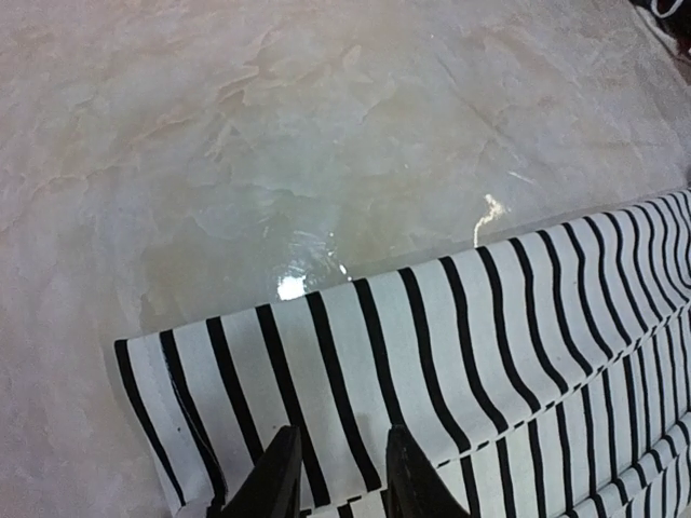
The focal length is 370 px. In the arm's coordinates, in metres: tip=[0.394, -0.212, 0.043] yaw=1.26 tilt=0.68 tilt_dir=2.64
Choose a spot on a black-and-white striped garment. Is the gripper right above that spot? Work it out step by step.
Black-and-white striped garment: pixel (529, 355)
Where the gripper would land: (328, 415)
Gap right in the image ≈ 0.092 m
Gap up in the image ≈ 0.019 m
Image right, in the arm's axes = (cos(yaw), sin(yaw)) = (cos(1.26), sin(1.26)) = (0.306, 0.952)
Image up, in the arm's axes = (-sin(yaw), cos(yaw)) = (-0.952, 0.306)
Move = gap right × image right + gap up × image up = 0.092 × (0.306, 0.952) + 0.019 × (-0.952, 0.306) = (0.010, 0.093) m
Goal = tip + move = (0.394, -0.212) + (0.010, 0.093) = (0.404, -0.119) m
Length of the move = √(0.010² + 0.093²) = 0.094 m
Lined up (within 0.02 m)? 0.094 ≥ 0.02, so no
